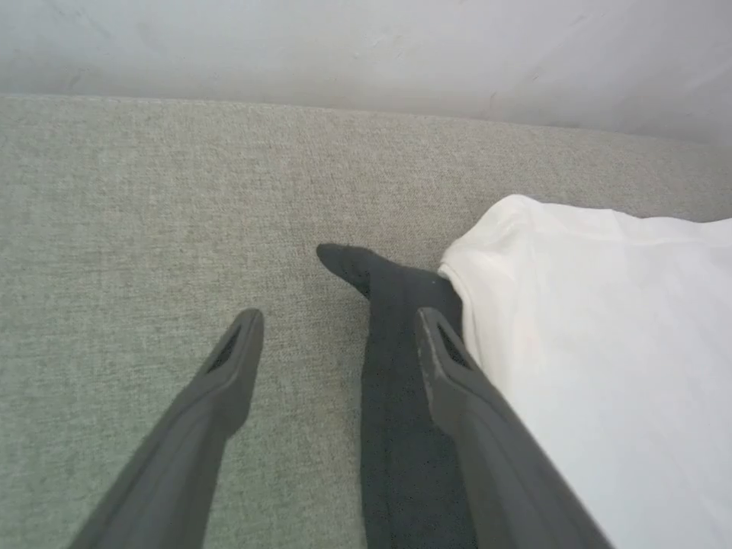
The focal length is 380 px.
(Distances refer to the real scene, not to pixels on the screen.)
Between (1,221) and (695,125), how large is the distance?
0.60 meters

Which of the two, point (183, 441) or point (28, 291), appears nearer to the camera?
point (183, 441)

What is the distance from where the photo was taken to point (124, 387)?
0.398ft

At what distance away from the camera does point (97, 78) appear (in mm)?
262

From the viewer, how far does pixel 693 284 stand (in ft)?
0.72

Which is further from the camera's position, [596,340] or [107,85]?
[107,85]

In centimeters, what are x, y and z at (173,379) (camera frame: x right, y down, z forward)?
(-6.6, 3.6, 12.7)

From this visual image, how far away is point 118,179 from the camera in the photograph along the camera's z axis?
142 mm

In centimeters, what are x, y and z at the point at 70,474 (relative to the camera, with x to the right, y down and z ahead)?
(-9.0, 6.1, 11.0)

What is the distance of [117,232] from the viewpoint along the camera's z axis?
136 mm

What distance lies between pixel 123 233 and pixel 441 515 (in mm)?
151

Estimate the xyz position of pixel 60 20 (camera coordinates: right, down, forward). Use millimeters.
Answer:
(-193, -161, 217)

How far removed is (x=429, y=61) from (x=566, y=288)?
0.691 feet

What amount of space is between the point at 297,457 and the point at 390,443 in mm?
33

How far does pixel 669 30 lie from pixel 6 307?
17.35 inches

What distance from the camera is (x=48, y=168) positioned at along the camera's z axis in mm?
136

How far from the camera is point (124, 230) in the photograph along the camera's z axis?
5.38 inches

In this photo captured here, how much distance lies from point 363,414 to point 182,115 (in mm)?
147

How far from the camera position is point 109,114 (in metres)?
0.15

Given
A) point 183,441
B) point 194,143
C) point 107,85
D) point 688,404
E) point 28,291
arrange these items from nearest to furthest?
point 183,441 < point 28,291 < point 194,143 < point 688,404 < point 107,85

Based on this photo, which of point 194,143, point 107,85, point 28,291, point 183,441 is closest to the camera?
point 183,441

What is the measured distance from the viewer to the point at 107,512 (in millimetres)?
52

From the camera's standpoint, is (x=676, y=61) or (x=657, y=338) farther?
(x=676, y=61)
